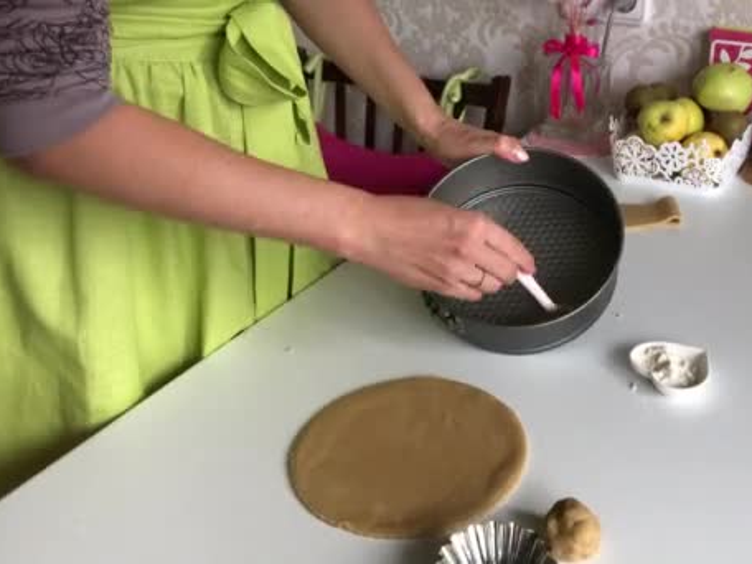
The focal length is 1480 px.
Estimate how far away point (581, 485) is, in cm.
150.7
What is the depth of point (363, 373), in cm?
165.9
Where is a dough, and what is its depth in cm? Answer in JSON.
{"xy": [408, 459], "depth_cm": 153.9}
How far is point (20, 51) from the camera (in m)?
1.372
